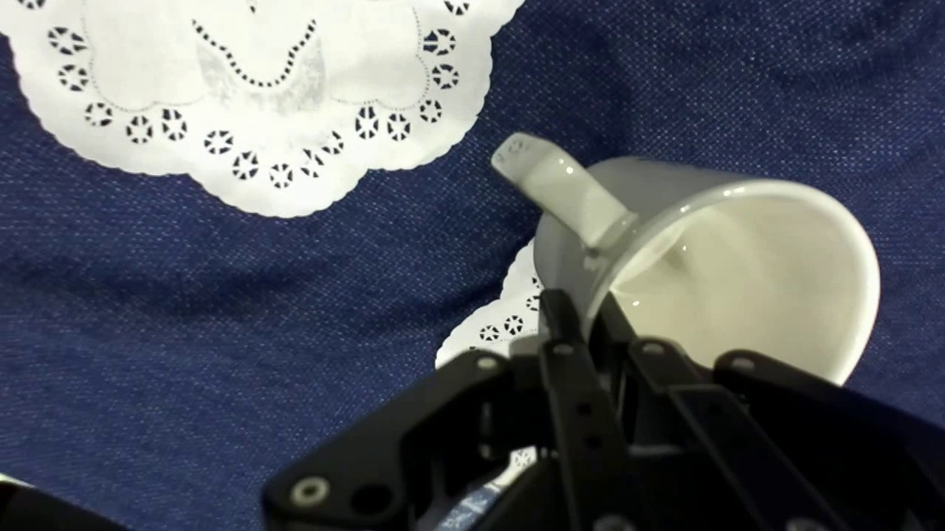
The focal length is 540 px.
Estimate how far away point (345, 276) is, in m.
0.30
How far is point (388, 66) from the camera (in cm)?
25.4
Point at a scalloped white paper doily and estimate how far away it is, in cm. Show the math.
Pixel: (270, 96)
Endpoints: (31, 108), (481, 108)
Size in pixels = 481 − 31 = 450 px
True size ≈ 20.6 cm
Depth = focal length × true size / size in pixels = 540 × 20.6 / 450 = 24.7 cm
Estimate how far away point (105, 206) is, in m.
0.27
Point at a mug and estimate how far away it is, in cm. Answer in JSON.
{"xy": [729, 255], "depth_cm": 20.6}
